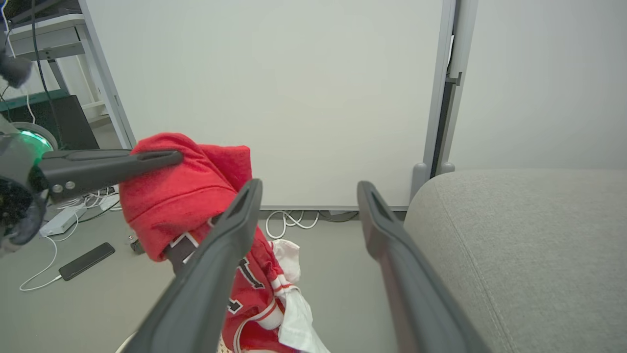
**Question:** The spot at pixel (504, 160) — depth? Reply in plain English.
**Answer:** 69.6 cm, roughly.

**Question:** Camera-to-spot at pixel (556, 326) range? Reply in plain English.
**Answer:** The spot at pixel (556, 326) sits about 19.1 cm away.

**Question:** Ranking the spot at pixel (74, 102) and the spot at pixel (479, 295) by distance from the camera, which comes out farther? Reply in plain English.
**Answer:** The spot at pixel (74, 102), by depth.

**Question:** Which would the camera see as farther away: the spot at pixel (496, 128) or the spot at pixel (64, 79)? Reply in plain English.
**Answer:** Probably the spot at pixel (64, 79).

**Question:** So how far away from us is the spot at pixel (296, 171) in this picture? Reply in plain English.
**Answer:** The camera is 80.0 cm from the spot at pixel (296, 171).

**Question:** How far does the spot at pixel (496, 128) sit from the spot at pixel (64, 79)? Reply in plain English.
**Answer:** It's about 252.1 cm.

